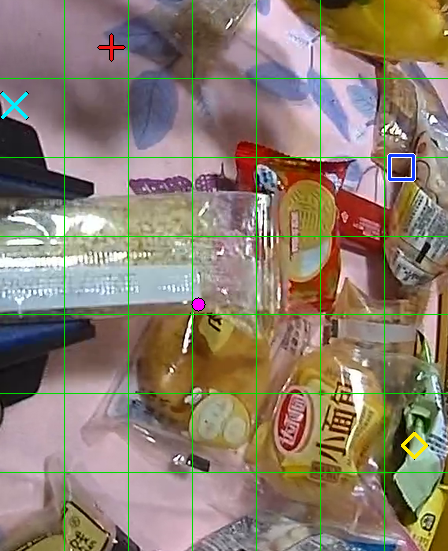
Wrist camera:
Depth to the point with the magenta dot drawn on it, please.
The camera is 120 millimeters from the point with the magenta dot drawn on it.
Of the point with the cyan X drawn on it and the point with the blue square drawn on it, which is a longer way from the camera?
That's the point with the blue square drawn on it.
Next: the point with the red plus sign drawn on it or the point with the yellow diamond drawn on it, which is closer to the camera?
The closer one is the point with the red plus sign drawn on it.
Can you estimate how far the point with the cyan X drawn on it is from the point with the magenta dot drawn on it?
Straight line: 116 millimeters.
